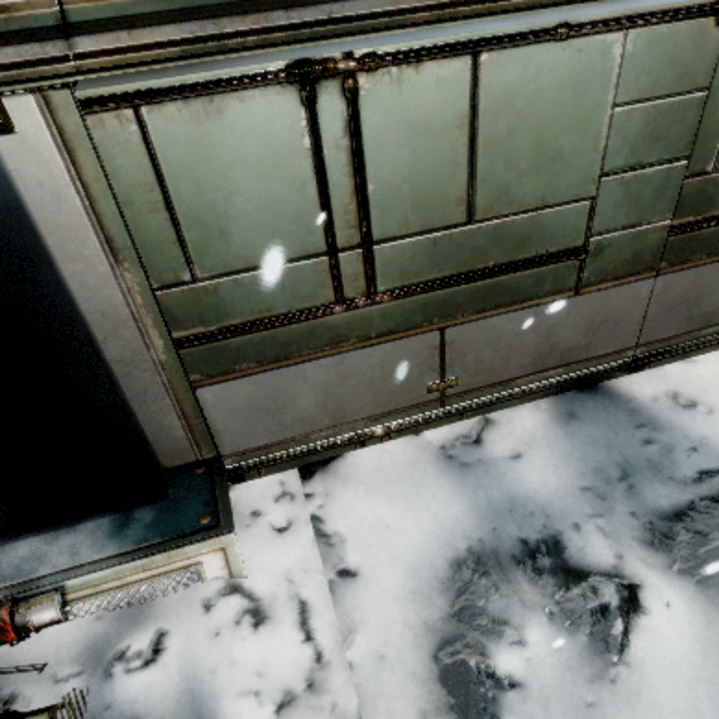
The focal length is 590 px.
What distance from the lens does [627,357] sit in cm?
511

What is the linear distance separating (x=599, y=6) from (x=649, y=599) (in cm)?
351

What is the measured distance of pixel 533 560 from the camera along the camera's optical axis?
386 centimetres

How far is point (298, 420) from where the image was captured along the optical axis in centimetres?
453

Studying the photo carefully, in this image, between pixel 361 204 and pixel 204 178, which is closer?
pixel 204 178

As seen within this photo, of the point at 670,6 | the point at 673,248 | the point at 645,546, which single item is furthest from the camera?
the point at 673,248

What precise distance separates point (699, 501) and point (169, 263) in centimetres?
385

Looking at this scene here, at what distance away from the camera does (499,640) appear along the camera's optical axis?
3497mm

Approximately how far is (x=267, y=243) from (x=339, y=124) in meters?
0.78

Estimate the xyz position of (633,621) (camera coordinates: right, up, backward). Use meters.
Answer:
(1.65, -1.58, -3.33)

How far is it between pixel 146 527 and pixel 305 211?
8.22ft

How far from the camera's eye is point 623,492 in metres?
4.27

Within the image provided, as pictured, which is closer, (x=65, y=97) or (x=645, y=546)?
(x=65, y=97)

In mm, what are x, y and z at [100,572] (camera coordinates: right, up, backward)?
(-1754, -1464, -4045)

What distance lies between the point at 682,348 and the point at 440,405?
2358mm

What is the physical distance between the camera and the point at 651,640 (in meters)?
3.31

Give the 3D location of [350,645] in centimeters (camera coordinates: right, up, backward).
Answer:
(-6, -195, -387)

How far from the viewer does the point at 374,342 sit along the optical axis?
4.27 m

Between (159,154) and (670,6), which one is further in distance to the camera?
(670,6)

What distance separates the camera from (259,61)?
3091 mm

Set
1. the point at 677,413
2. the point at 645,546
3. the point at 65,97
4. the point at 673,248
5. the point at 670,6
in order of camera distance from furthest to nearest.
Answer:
1. the point at 677,413
2. the point at 673,248
3. the point at 645,546
4. the point at 670,6
5. the point at 65,97

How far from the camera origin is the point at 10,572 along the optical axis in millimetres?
4110

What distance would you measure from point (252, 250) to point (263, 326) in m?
0.54
